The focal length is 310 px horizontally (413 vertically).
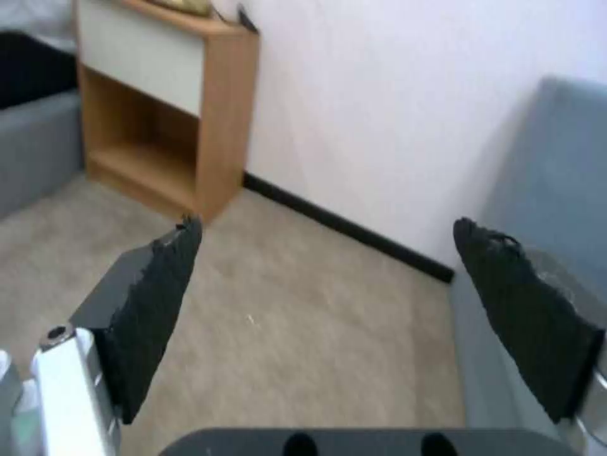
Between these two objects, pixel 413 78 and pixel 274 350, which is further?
pixel 413 78

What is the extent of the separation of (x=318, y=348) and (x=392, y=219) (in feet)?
1.650

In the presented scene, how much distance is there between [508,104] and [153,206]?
1079 mm

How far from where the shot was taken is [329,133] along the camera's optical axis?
1.056 meters

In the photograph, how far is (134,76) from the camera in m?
0.814

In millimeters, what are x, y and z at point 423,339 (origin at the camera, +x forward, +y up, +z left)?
(887, -237, -345)

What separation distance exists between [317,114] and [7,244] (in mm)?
870

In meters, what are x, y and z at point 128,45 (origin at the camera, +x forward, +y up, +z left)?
(0.785, 0.356, 0.452)

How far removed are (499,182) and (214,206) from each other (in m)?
0.891

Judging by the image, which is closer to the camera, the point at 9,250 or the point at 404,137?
the point at 9,250

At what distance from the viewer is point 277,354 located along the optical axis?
713 millimetres

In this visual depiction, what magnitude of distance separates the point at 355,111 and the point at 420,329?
55.0cm

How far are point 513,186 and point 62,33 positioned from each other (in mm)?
1275

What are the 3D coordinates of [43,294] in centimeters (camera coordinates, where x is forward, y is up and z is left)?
(65.7, -10.4, 56.2)

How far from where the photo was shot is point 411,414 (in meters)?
0.698

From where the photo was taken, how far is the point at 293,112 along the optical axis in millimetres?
1062

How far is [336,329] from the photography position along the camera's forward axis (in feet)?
2.692

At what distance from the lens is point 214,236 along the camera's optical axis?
94.9cm

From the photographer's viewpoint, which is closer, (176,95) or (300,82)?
(176,95)

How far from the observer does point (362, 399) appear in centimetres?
69.2

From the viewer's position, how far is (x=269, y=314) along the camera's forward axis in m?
0.792
